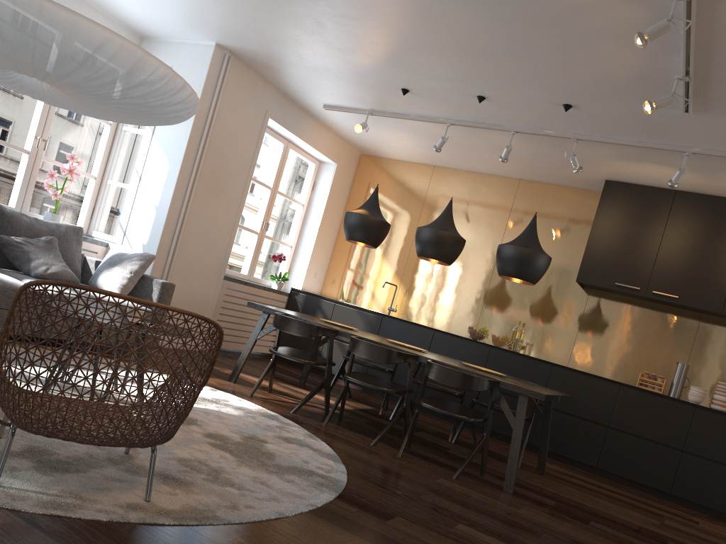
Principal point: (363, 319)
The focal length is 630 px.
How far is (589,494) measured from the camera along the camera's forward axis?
4.76m

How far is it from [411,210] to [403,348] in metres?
3.34

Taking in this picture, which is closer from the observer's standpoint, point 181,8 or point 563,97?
point 563,97

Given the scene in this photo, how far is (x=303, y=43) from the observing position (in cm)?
502

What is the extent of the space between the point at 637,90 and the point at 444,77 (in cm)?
143

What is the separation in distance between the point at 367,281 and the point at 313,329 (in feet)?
10.9

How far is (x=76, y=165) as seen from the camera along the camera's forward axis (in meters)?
5.57

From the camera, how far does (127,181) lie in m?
49.2

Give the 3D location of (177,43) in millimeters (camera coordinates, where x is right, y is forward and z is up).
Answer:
(-1711, 5785, 2545)

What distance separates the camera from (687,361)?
20.1 feet

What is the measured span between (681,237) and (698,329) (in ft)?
3.12

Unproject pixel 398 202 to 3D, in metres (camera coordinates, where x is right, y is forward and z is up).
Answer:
(0.44, 7.76, 1.45)

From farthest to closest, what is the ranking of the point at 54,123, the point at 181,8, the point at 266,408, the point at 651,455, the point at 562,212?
the point at 54,123, the point at 562,212, the point at 651,455, the point at 181,8, the point at 266,408

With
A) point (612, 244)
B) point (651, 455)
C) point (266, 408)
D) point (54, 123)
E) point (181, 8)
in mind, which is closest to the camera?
point (266, 408)

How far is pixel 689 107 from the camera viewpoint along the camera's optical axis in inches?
163

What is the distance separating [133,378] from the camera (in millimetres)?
2034

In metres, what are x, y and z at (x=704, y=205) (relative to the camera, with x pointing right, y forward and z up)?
(3.16, 5.80, 1.05)

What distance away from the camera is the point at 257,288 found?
6.97 m

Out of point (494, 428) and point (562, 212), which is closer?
point (494, 428)

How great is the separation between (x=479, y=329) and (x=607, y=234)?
157 centimetres

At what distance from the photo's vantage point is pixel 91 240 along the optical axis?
572 centimetres

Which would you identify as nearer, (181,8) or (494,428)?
(181,8)

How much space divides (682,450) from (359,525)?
3994 mm
